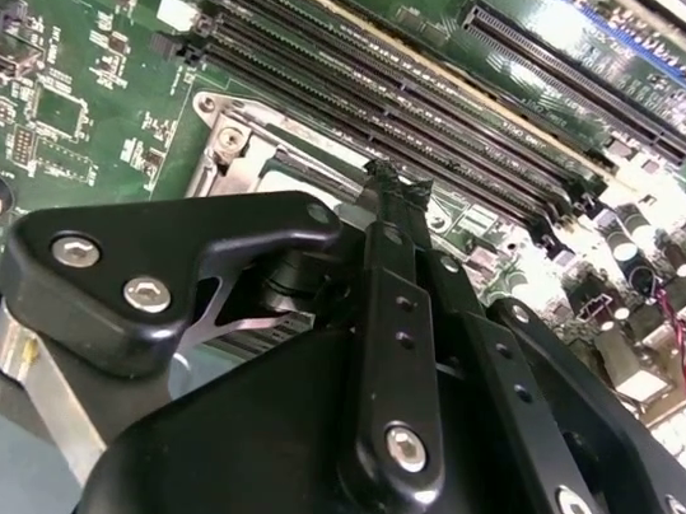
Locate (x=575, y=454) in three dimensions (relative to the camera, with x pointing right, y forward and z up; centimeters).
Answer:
(4.3, 9.3, -3.6)

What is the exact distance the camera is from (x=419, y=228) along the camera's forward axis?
0.134 meters

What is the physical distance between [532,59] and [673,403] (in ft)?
0.493

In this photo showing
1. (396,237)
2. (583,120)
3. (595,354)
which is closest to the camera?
(396,237)

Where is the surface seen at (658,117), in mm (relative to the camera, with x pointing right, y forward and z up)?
(104, 161, 46)

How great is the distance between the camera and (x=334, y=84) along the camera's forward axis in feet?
0.523

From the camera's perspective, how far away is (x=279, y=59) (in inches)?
6.09

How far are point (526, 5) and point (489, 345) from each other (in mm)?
109

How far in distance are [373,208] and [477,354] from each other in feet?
0.205

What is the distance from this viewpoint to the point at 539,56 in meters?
0.144

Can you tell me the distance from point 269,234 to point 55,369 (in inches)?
1.71

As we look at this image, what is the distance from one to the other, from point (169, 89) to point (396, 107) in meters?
0.076

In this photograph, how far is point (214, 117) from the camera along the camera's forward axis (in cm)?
17.1

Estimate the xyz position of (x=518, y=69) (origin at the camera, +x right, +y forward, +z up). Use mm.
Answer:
(56, 156, 59)

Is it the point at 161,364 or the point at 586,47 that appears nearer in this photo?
the point at 161,364

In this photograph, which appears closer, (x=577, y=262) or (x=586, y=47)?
(x=586, y=47)

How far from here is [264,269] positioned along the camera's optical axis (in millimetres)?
107

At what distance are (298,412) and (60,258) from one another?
0.039 meters

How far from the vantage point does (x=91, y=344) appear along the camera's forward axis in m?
0.070

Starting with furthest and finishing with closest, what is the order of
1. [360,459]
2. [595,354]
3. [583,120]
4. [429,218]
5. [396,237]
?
1. [595,354]
2. [429,218]
3. [583,120]
4. [396,237]
5. [360,459]

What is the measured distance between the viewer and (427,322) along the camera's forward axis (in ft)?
0.296

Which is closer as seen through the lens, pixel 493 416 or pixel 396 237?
pixel 493 416

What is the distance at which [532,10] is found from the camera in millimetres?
145
